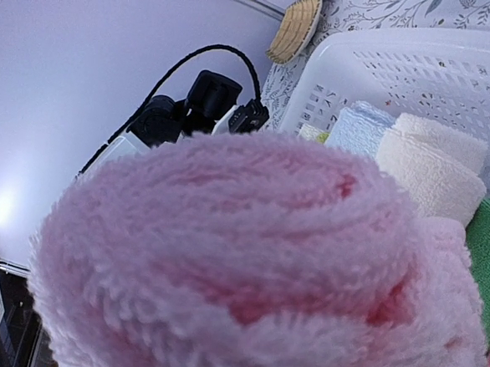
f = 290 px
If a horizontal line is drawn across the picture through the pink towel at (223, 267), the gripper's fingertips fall below it.
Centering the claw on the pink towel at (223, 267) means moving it 5 mm left and 56 mm up.
